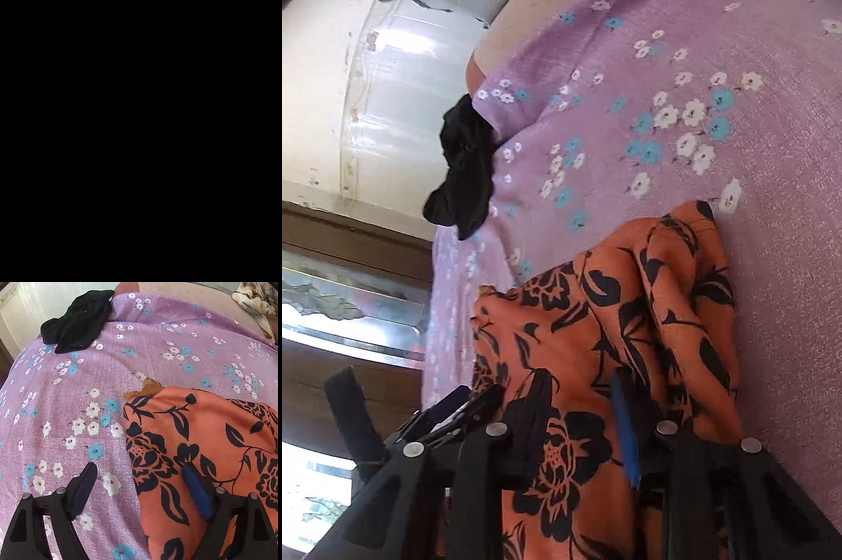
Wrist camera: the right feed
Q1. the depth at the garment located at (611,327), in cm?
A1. 11.5 cm

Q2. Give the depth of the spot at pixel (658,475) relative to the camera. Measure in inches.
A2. 2.3 in

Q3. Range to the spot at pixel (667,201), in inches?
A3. 6.2 in

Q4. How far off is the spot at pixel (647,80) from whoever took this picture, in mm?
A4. 209 mm

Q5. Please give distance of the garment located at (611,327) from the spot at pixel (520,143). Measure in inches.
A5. 16.0 in

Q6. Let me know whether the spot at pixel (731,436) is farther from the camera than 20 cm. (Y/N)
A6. N

